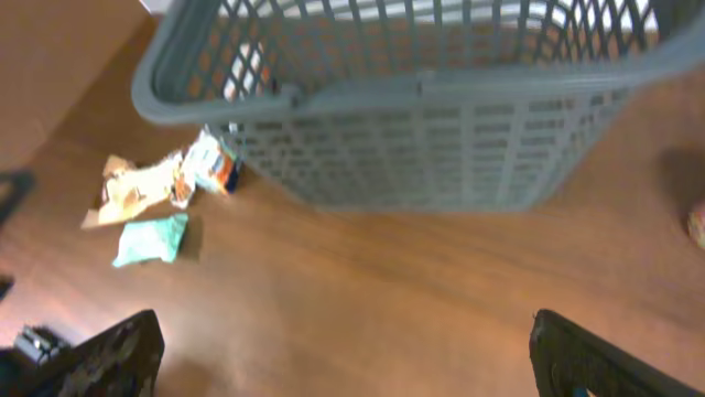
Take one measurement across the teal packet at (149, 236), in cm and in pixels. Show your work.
Real size ≈ 6.0 cm
Opposite edges: (148, 221), (152, 258)
Size in the image = √((152 − 148)² + (258 − 221)²) = 37 px
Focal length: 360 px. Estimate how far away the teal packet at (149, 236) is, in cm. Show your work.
Depth = focal length × real size / size in the image = 360 × 6.0 / 37 = 58.4 cm
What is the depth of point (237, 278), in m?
0.520
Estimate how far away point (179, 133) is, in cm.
70.4
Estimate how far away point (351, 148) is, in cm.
32.4
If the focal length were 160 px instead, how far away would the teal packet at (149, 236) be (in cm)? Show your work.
Depth = focal length × real size / size in the image = 160 × 6.0 / 37 = 25.9 cm
